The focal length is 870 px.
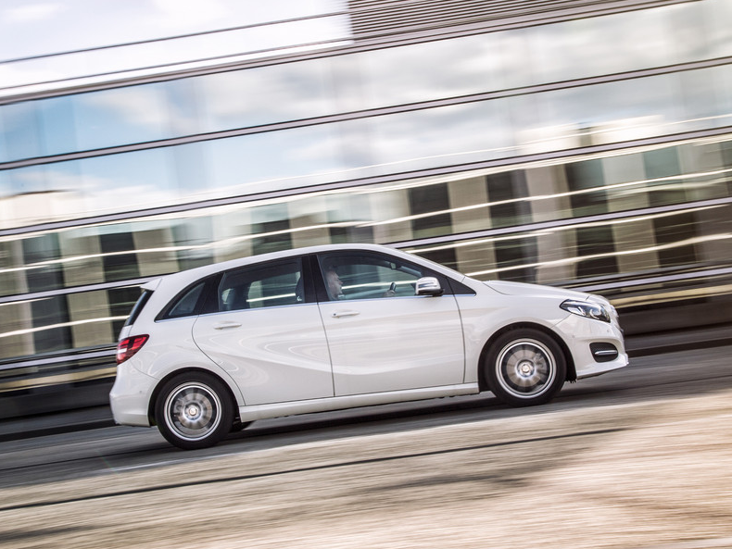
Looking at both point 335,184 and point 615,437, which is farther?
point 335,184

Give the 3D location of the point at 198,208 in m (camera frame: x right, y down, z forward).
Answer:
(-3.28, -1.29, 16.97)

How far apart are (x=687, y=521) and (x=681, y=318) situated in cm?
1018

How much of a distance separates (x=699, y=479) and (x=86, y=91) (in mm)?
15285

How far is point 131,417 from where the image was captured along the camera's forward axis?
7423 millimetres

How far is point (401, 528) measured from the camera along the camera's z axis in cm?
428

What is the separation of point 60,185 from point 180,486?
1265cm

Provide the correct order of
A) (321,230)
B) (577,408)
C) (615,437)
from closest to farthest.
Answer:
1. (615,437)
2. (577,408)
3. (321,230)

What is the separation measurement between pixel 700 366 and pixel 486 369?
296 centimetres

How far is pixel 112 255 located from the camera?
17.1 meters

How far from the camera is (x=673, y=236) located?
674 inches

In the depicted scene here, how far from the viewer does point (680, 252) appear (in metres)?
17.1

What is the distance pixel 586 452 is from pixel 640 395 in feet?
7.46

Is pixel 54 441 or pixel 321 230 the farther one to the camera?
pixel 321 230

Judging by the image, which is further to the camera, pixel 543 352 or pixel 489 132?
pixel 489 132

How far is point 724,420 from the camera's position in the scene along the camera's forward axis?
5942mm

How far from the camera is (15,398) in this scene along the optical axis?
13.3m

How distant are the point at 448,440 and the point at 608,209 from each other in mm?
11770

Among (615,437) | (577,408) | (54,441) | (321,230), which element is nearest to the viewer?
(615,437)

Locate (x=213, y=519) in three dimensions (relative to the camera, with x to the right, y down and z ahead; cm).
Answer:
(-86, 138, 492)

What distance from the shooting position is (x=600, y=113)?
1723 centimetres

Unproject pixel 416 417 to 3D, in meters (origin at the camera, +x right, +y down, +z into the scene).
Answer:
(0.46, 1.30, 8.02)

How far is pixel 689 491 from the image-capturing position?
4.37 m
